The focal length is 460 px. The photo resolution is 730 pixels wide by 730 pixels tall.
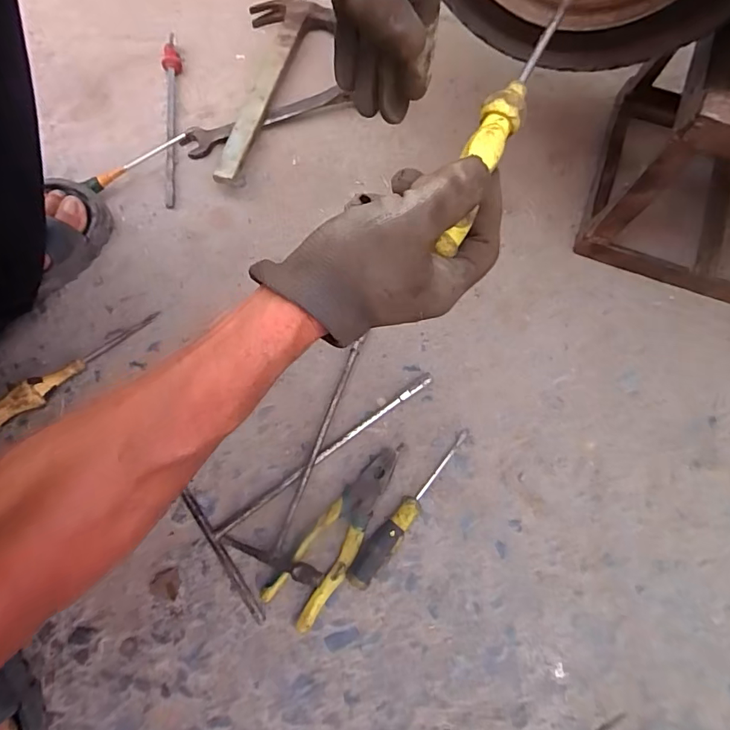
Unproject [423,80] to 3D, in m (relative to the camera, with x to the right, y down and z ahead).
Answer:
(0.036, -0.176, 0.288)

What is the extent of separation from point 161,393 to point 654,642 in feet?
1.701

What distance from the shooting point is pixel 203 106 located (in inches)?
25.25

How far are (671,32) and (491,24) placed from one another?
0.548 feet

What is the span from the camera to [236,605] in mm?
458

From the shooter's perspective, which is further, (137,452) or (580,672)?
(580,672)

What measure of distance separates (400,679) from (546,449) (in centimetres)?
27.3

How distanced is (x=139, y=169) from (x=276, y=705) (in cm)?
63.7

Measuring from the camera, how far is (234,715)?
43.5cm

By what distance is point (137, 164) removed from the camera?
60.2 cm

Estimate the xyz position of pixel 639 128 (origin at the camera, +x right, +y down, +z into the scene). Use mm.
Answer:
(380, -328, 643)

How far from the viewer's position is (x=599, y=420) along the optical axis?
52.2 centimetres

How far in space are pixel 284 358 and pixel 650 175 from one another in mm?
424

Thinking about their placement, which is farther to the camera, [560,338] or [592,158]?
[592,158]

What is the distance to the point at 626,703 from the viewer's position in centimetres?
44.2

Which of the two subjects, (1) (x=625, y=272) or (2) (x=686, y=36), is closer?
(2) (x=686, y=36)

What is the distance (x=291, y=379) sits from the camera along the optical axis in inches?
20.84

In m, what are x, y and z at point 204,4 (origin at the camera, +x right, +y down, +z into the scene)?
(-0.238, -0.534, 0.688)

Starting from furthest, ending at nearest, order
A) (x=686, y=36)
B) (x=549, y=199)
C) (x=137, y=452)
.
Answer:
(x=549, y=199)
(x=686, y=36)
(x=137, y=452)

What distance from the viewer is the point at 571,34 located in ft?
1.505

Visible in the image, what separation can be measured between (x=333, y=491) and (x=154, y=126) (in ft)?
1.772

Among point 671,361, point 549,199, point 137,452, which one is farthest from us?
point 549,199

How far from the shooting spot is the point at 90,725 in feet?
1.433
